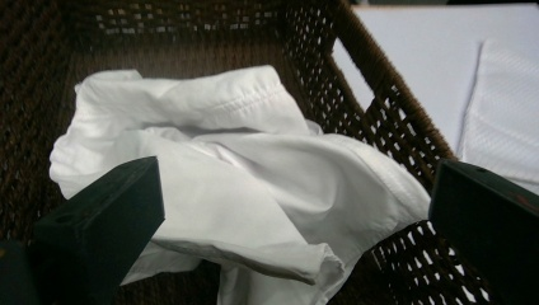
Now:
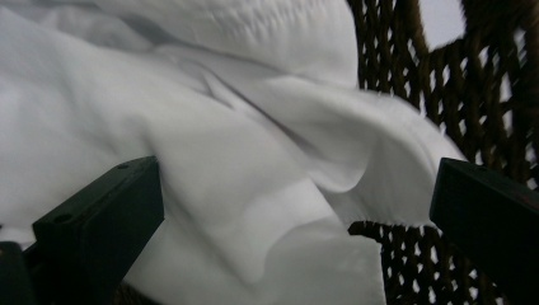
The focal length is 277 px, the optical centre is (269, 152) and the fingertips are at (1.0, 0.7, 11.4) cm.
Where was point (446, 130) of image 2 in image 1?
[392, 154]
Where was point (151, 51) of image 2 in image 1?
[189, 140]
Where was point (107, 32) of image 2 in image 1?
[169, 134]
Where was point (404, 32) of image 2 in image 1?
[350, 109]
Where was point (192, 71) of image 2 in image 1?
[210, 147]
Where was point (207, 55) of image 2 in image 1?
[223, 135]
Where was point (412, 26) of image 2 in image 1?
[352, 104]
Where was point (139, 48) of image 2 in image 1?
[182, 140]
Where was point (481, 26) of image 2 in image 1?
[376, 88]
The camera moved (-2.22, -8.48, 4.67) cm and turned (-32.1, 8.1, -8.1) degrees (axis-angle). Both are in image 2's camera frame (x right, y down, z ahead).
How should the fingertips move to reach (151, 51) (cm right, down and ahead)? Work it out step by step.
Same point in image 1: (189, 140)
Lens distortion: small
With the camera's turn undone = (189, 140) rotated by (32.1, -8.1, 8.1) degrees = (135, -65)
Shift in y = -65 - 51 = -116 px
Pixels from centre = -65 - 152 = -217 px
Depth = (focal length · move down - pixels from centre · move ahead) / shift = (277 · (-8.48) - (-217) · 4.67) / (-116) = (-2348.96 - (-1013.39)) / (-116) = -1335.57 / (-116) = 11.5 cm
Right of the camera = (x - centre x) · depth / focal length = (151 - 269) · 11.5 / 277 = -4.9 cm
Down from the camera = (y - centre y) · depth / focal length = (51 - 152) · 11.5 / 277 = -4.2 cm
Offset = (right, down, depth) - fingertips = (-4.9, -4.2, 11.5) - (1.0, 0.7, 11.4) = (-5.9, -4.9, 0.1) cm
Between the fingers? no
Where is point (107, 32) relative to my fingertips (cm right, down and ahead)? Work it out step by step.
Same point in image 1: (169, 134)
Lens distortion: small
With the camera's turn undone = (169, 134) rotated by (32.1, -8.1, 8.1) degrees = (106, -82)
Shift in y = -82 - 32 = -114 px
Pixels from centre = -82 - 152 = -234 px
Depth = (focal length · move down - pixels from centre · move ahead) / shift = (277 · (-8.48) - (-234) · 4.67) / (-114) = (-2348.96 - (-1092.78)) / (-114) = -1256.18 / (-114) = 11.0 cm
Right of the camera = (x - centre x) · depth / focal length = (107 - 269) · 11.0 / 277 = -6.4 cm
Down from the camera = (y - centre y) · depth / focal length = (32 - 152) · 11.0 / 277 = -4.8 cm
Offset = (right, down, depth) - fingertips = (-6.4, -4.8, 11.0) - (1.0, 0.7, 11.4) = (-7.4, -5.5, -0.4) cm
Between the fingers? no
